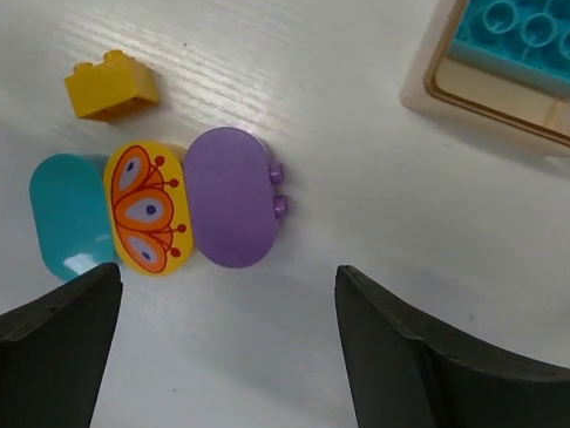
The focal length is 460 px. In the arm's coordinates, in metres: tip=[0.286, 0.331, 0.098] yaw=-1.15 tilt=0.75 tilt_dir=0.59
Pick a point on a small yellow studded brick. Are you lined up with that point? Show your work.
Small yellow studded brick: pixel (108, 85)
Spot straight below the gripper: (252, 242)
Gap right in the image: about -0.064 m
Gap up in the image: about 0.069 m
Image right, in the arm's axes = (cos(yaw), sin(yaw)) = (cos(-1.15), sin(-1.15)) = (0.408, -0.913)
Image up, in the arm's axes = (-sin(yaw), cos(yaw)) = (0.913, 0.408)
Move = gap right * image right + gap up * image up = -0.064 * (0.408, -0.913) + 0.069 * (0.913, 0.408) = (0.037, 0.087) m
New position = tip + move = (0.286, 0.331) + (0.037, 0.087) = (0.323, 0.418) m
Length of the move = sqrt(0.037^2 + 0.087^2) = 0.095 m
Lined up (within 0.02 m)? 0.095 >= 0.02, so no
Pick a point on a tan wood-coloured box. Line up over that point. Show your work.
Tan wood-coloured box: pixel (421, 90)
Spot straight below the gripper: (252, 242)
Gap right in the image: about 0.075 m
Gap up in the image: about 0.067 m
Image right, in the arm's axes = (cos(yaw), sin(yaw)) = (cos(-1.15), sin(-1.15)) = (0.408, -0.913)
Image up, in the arm's axes = (-sin(yaw), cos(yaw)) = (0.913, 0.408)
Move = gap right * image right + gap up * image up = 0.075 * (0.408, -0.913) + 0.067 * (0.913, 0.408) = (0.092, -0.041) m
New position = tip + move = (0.286, 0.331) + (0.092, -0.041) = (0.378, 0.290) m
Length of the move = sqrt(0.092^2 + (-0.041)^2) = 0.101 m
Lined up to begin with (within 0.02 m)? 0.101 >= 0.02, so no
